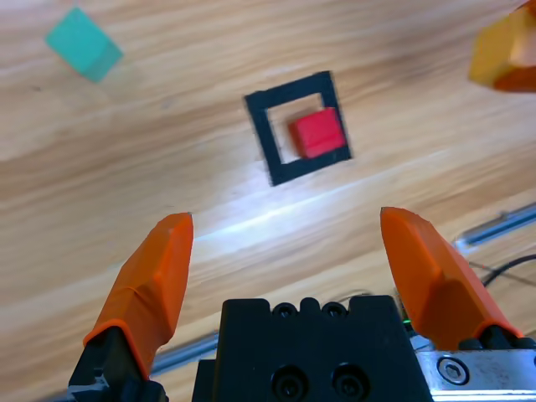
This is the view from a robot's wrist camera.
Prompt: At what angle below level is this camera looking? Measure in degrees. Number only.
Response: 76

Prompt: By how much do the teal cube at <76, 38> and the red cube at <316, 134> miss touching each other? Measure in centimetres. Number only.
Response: 17.4

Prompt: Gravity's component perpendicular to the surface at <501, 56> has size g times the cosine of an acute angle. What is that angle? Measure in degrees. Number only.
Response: 89

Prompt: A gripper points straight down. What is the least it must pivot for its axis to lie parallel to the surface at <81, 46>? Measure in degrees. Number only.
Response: 89

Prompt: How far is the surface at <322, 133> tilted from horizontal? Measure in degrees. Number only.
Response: 2

